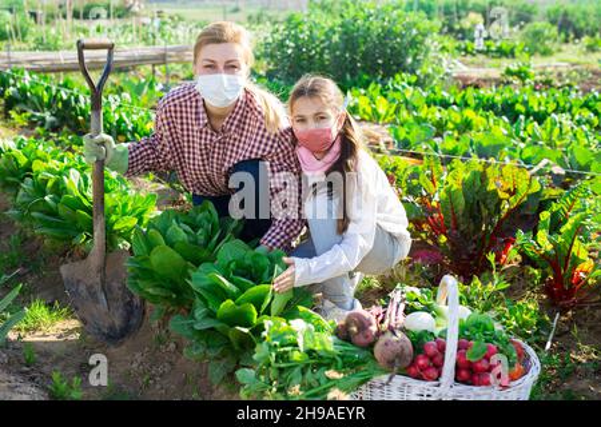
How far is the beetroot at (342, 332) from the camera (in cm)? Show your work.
Edges: (343, 321), (343, 340)
Actual size ≈ 6.8 cm
Apparent size = 340 − 321 = 19 px
Focal length ≈ 860 px
Distance from the camera = focal length × actual size / apparent size = 860 × 6.8 / 19 = 307.8 cm
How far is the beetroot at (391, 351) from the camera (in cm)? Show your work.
Edges: (391, 331), (391, 371)
Actual size ≈ 13.6 cm
Apparent size = 371 − 331 = 40 px
Distance from the camera = focal length × actual size / apparent size = 860 × 13.6 / 40 = 292.4 cm
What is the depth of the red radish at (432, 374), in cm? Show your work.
Edges: (422, 374), (440, 374)
Actual size ≈ 6.3 cm
Apparent size = 440 − 422 = 18 px
Distance from the camera = focal length × actual size / apparent size = 860 × 6.3 / 18 = 301.0 cm
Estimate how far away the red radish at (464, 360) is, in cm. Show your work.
Edges: (463, 349), (463, 368)
Actual size ≈ 6.5 cm
Apparent size = 368 − 349 = 19 px
Distance from the camera = focal length × actual size / apparent size = 860 × 6.5 / 19 = 294.2 cm
